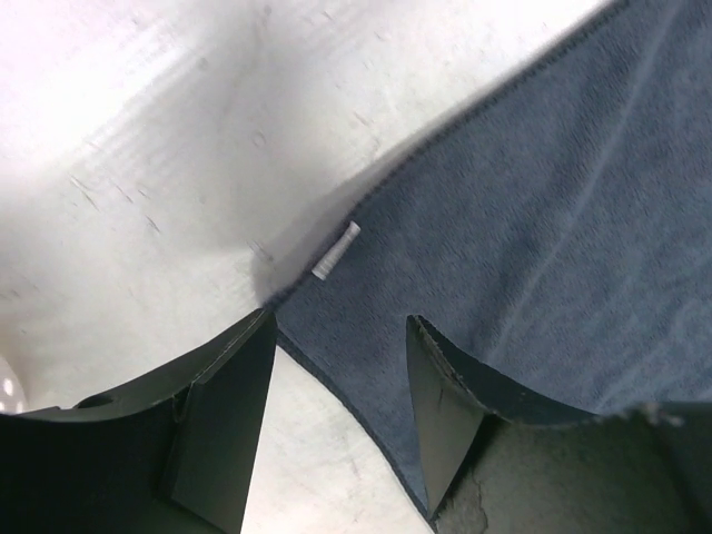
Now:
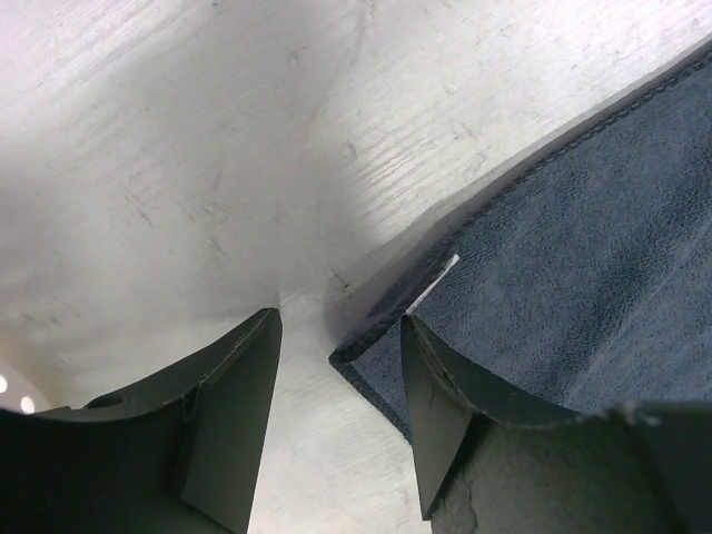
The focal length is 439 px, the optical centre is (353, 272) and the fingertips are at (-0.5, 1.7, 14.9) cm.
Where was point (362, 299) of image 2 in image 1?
[286, 271]
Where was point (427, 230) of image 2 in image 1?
[336, 207]
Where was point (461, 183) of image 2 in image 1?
[360, 164]
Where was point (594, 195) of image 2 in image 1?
[483, 173]
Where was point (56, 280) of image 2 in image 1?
[15, 257]
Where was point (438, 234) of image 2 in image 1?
[346, 209]
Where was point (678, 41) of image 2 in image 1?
[532, 40]
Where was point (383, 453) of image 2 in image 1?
[325, 421]
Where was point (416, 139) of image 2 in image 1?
[316, 128]
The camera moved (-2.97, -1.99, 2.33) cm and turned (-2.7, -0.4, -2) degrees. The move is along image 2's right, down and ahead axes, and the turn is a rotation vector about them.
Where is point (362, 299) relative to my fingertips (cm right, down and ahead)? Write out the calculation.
In image 1: (286, 271)
Lens distortion: small
Corrected for the turn = (286, 271) rotated by (2.7, 0.4, 2) degrees = (289, 248)
Parallax in x = 289 - 362 = -73 px
Pixels from centre = 289 - 353 = -64 px
Depth = (focal length · move right - pixels from centre · move ahead) / parallax = (439 · (-2.97) - (-64) · 2.33) / (-73) = (-1303.83 - (-149.12)) / (-73) = -1154.71 / (-73) = 15.8 cm
Right of the camera = (x - centre x) · depth / focal length = (362 - 353) · 15.8 / 439 = 0.3 cm
Down from the camera = (y - centre y) · depth / focal length = (299 - 272) · 15.8 / 439 = 1.0 cm
Offset = (right, down, depth) - fingertips = (0.3, 1.0, 15.8) - (-0.5, 1.7, 14.9) = (0.8, -0.7, 0.9) cm
If I closed now, would that point be between the fingertips? maybe
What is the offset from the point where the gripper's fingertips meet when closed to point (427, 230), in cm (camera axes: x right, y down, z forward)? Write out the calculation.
In image 1: (336, 207)
Lens distortion: small
Corrected for the turn = (336, 207) rotated by (2.7, 0.4, 2) degrees = (342, 185)
Parallax in x = 342 - 427 = -85 px
Pixels from centre = 342 - 353 = -11 px
Depth = (focal length · move right - pixels from centre · move ahead) / parallax = (439 · (-2.97) - (-11) · 2.33) / (-85) = (-1303.83 - (-25.63)) / (-85) = -1278.2 / (-85) = 15.0 cm
Right of the camera = (x - centre x) · depth / focal length = (427 - 353) · 15.0 / 439 = 2.5 cm
Down from the camera = (y - centre y) · depth / focal length = (230 - 272) · 15.0 / 439 = -1.4 cm
Offset = (right, down, depth) - fingertips = (2.5, -1.4, 15.0) - (-0.5, 1.7, 14.9) = (3.0, -3.1, 0.1) cm
If I closed now, would that point be between the fingertips? no
